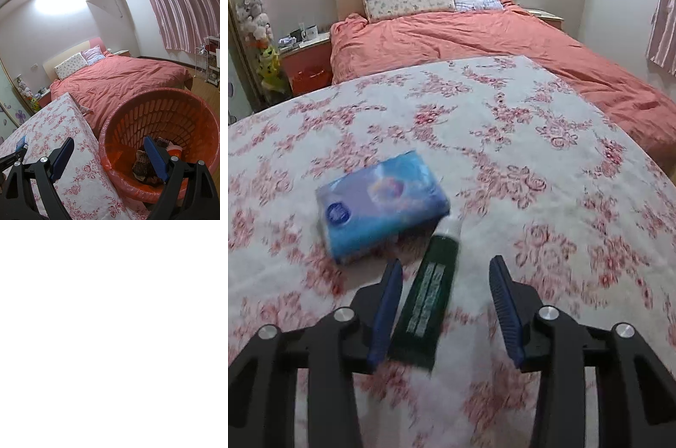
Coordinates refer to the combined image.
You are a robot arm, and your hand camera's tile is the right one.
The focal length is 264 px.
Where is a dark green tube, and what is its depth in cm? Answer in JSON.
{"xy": [431, 290], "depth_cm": 11.8}
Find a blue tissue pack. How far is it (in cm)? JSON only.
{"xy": [380, 207], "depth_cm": 14.1}
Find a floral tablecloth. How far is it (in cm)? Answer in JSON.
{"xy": [234, 265], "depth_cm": 13.4}
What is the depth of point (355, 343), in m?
0.07
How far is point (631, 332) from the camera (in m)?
0.06
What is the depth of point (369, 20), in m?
1.43
